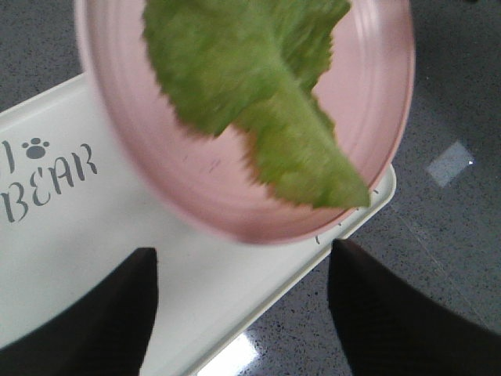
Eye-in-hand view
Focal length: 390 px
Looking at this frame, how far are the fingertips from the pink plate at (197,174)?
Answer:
That's about 7.4 centimeters.
